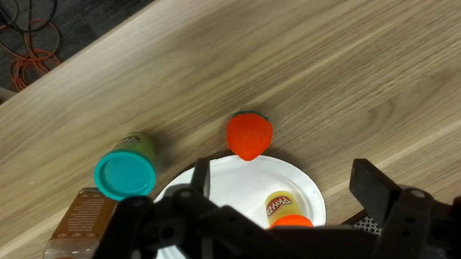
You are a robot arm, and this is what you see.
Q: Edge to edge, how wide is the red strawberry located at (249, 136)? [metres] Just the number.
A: 0.045
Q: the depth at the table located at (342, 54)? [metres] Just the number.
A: 0.265
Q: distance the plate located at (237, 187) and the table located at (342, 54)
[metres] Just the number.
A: 0.184
